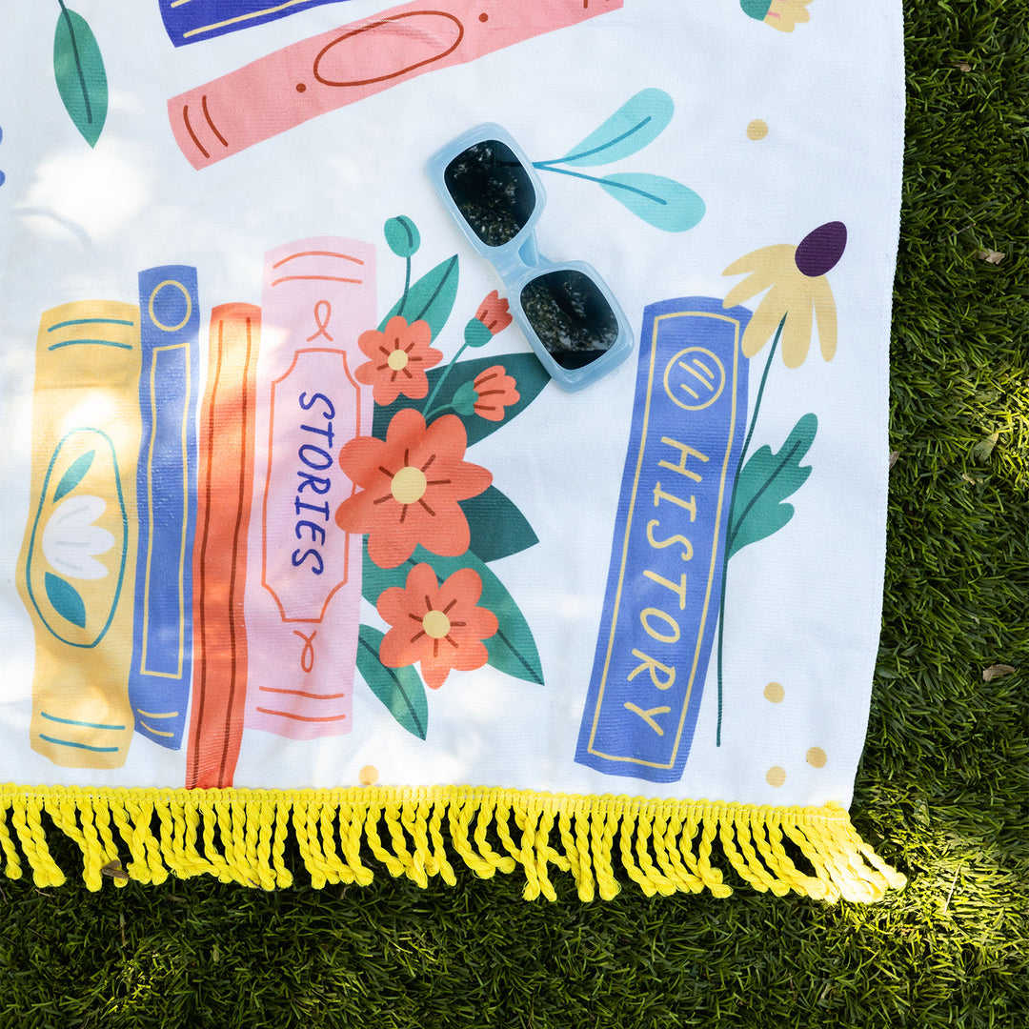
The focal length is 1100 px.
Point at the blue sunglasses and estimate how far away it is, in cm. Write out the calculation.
Position in the image: (526, 274)
Edge pixels: (455, 139), (602, 373)
Apparent size = √((602 - 455)² + (373 - 139)²) = 276 px
Physical size ≈ 14.0 cm
Distance = focal length × physical size / apparent size = 1100 × 14.0 / 276 = 55.8 cm
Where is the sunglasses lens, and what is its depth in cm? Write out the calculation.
Position in the image: (491, 191)
Edge pixels: (473, 146), (512, 239)
Apparent size = √((512 - 473)² + (239 - 146)²) = 101 px
Physical size ≈ 5.1 cm
Distance = focal length × physical size / apparent size = 1100 × 5.1 / 101 = 55.5 cm
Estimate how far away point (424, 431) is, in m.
0.560
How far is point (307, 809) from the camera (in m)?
0.556
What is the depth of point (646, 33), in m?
0.565
